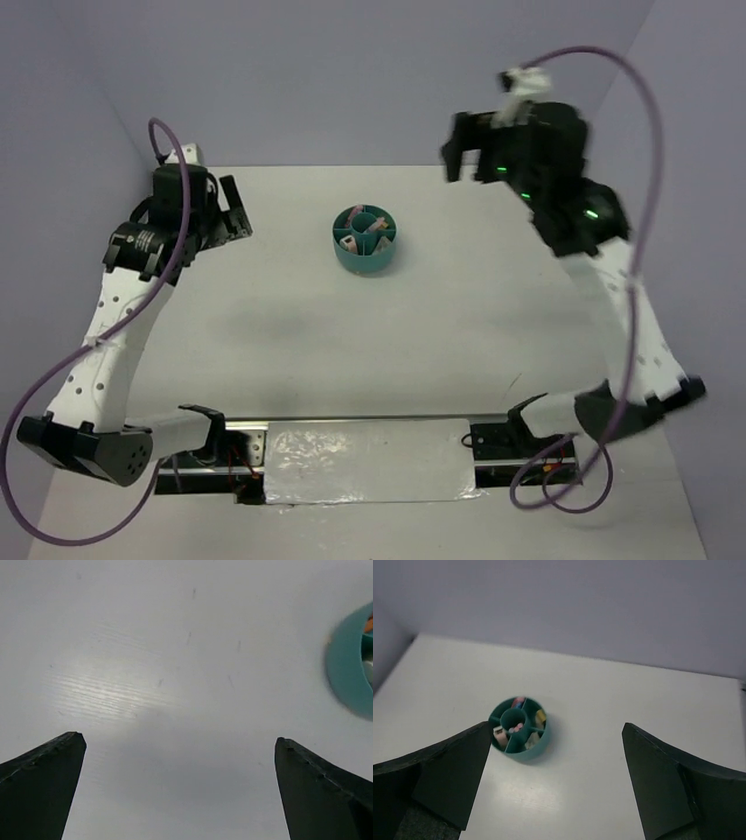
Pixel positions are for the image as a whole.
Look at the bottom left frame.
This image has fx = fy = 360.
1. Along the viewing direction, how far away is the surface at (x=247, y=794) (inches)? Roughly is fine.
Looks like 17 inches.
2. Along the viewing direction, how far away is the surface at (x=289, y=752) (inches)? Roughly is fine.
Looks like 5 inches.
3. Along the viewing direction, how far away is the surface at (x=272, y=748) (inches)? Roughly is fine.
Looks like 18 inches.
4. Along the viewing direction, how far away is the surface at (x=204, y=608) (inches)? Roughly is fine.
Looks like 18 inches.
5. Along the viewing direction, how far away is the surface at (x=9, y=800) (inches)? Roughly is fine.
Looks like 4 inches.
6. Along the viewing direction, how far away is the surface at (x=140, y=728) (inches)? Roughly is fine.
Looks like 17 inches.
